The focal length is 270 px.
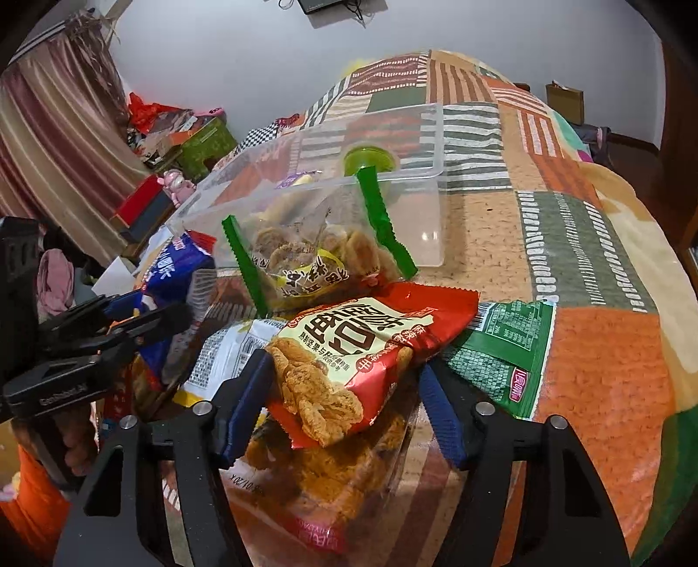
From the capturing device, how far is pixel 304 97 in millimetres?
1328

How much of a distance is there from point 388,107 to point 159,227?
96.1 cm

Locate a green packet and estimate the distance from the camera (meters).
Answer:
[502, 345], 0.106 meters

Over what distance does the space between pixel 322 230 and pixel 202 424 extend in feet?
0.372

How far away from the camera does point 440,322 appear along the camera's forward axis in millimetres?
109

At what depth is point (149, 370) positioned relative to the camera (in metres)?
0.134

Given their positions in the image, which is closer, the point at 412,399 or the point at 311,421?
the point at 311,421

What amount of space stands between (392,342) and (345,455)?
0.050 metres

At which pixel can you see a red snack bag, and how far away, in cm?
(362, 349), 9.9 cm

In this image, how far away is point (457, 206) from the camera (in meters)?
0.204

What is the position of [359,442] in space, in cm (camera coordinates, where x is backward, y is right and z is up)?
(-9.7, 0.7, -6.2)

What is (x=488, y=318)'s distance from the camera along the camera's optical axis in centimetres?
11.6

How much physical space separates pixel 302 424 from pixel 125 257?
135.2 cm

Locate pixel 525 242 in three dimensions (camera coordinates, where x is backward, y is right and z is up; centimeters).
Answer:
(-15.6, 12.9, 3.3)

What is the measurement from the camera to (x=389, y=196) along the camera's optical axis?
140 mm

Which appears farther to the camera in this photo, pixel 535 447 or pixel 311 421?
pixel 311 421

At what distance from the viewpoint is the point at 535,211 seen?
0.544 feet

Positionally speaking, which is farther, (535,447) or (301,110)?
(301,110)

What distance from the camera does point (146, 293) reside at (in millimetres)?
136
